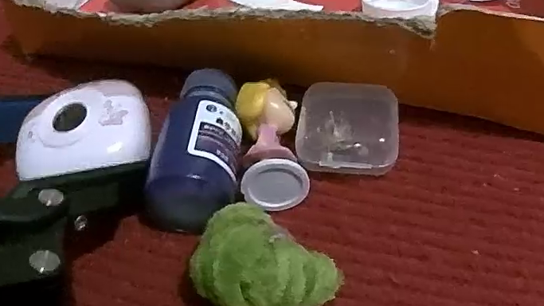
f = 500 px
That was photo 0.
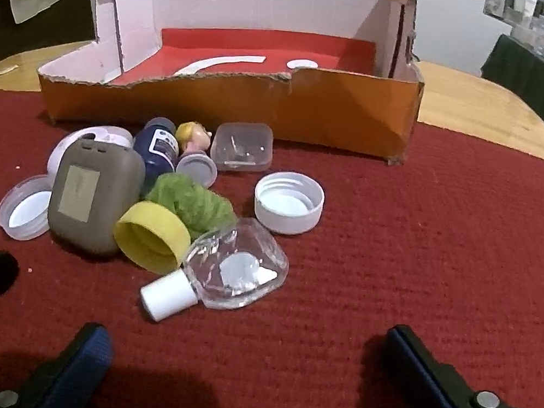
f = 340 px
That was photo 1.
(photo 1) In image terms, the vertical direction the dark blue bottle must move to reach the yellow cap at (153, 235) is down.
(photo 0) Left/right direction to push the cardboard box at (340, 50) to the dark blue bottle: left.
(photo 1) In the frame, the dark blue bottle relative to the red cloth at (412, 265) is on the left.
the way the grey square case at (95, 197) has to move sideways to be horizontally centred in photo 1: right.
